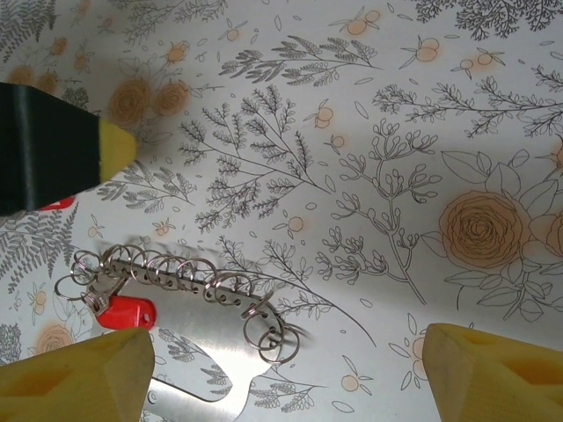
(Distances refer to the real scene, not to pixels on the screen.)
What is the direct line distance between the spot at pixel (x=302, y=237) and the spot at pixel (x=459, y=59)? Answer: That's roughly 13.3 cm.
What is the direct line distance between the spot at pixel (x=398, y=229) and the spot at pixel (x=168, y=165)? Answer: That's roughly 16.1 cm.
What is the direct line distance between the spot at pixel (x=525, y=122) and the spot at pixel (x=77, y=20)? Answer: That's roughly 36.6 cm.
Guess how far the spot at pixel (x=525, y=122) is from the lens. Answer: About 17.2 cm.
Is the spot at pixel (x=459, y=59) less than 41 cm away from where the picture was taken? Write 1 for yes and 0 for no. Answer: 1
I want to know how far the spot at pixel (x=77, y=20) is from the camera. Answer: Close to 31.2 cm.
